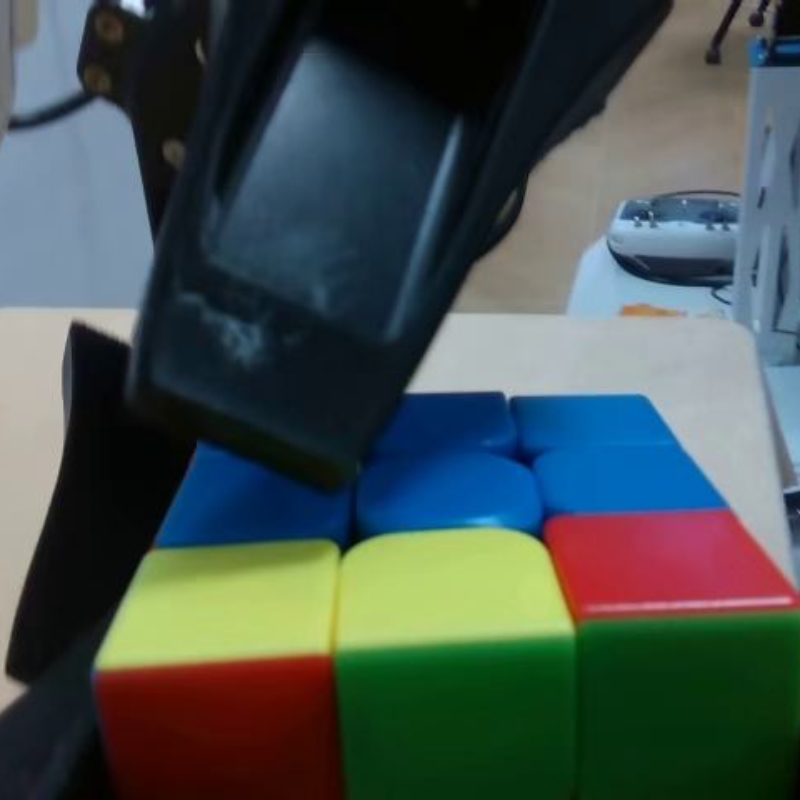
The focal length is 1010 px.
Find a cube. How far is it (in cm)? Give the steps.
Location: (455, 654)
Edge pixels: (337, 664), (574, 664)
Apparent span = 574 - 337 = 237 px
True span ~ 1.7 cm
Depth = focal length * true span / apparent span = 1010 * 1.7 / 237 = 7.2 cm
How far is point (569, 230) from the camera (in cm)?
253.8
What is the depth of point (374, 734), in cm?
7.2
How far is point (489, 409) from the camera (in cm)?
11.1
